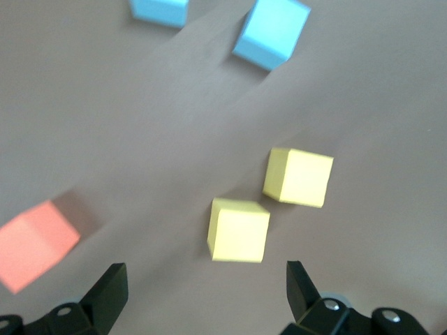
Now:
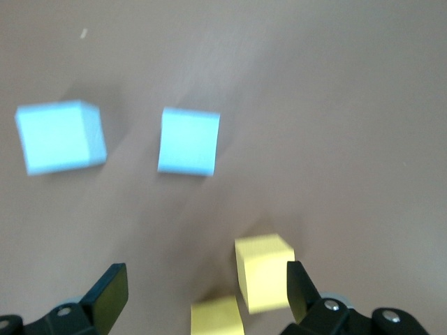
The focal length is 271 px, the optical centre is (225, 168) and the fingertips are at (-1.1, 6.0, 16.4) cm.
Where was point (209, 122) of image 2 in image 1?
[299, 12]
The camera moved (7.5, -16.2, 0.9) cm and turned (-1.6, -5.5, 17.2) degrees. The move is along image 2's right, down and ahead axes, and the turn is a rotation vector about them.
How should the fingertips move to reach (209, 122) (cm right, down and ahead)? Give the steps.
Same point in image 1: (299, 12)
Lens distortion: small
With the camera's turn undone = (299, 12) rotated by (1.6, 5.5, -17.2) degrees = (276, -22)
Disparity in y = -22 - 122 = -144 px
Pixels from centre = -22 - 168 = -190 px
Depth = (focal length * move down - pixels from centre * move ahead) / disparity = (271 * (-16.2) - (-190) * 0.9) / (-144) = (-4390.2 - (-171)) / (-144) = -4219.2 / (-144) = 29.3 cm
Right of the camera = (x - centre x) * depth / focal length = (209 - 225) * 29.3 / 271 = -1.7 cm
Down from the camera = (y - centre y) * depth / focal length = (122 - 168) * 29.3 / 271 = -5.0 cm
From the fingertips = (right, down, depth) - fingertips = (-1.7, -5.0, 29.3) - (-1.1, 6.0, 16.4) = (-0.6, -11.0, 12.9) cm
Between the fingers? no
